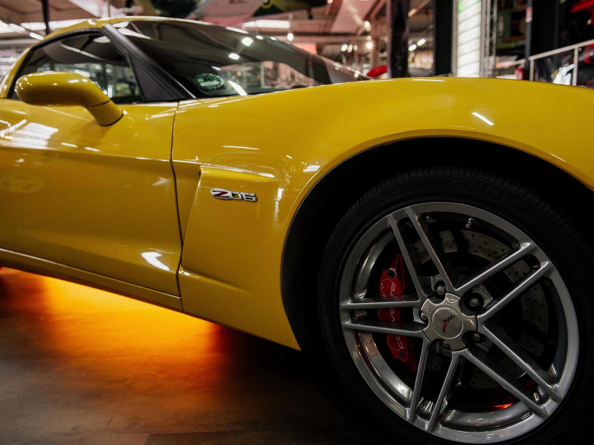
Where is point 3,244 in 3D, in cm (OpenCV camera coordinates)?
(-114, 8, 176)

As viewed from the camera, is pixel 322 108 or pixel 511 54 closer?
pixel 322 108

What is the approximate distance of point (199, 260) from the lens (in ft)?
3.87

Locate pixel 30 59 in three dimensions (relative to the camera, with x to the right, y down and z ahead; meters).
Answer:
(-1.23, -0.75, 2.07)

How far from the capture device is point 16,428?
1169mm

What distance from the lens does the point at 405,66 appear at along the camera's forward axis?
833 cm

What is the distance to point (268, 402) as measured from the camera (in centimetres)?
124

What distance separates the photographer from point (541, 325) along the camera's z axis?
0.89 metres

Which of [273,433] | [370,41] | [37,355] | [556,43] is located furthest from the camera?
[370,41]

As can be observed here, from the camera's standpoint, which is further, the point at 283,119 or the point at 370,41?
the point at 370,41

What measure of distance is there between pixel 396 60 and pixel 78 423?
8.45 metres

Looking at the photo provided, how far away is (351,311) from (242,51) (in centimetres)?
120

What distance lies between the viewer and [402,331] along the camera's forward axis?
96 centimetres

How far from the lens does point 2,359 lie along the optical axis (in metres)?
1.56

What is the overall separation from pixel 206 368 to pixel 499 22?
10763mm

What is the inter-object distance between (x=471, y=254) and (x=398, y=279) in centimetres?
17

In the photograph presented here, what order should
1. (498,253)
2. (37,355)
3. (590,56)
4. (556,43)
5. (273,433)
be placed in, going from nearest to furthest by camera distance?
(498,253) → (273,433) → (37,355) → (590,56) → (556,43)

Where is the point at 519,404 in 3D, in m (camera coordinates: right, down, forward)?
(0.44, 0.36, 0.89)

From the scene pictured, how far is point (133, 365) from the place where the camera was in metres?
1.49

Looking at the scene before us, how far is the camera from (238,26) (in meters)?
11.7

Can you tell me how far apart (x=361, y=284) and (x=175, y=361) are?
82 centimetres

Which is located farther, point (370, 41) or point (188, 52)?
point (370, 41)

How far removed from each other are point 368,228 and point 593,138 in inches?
16.9
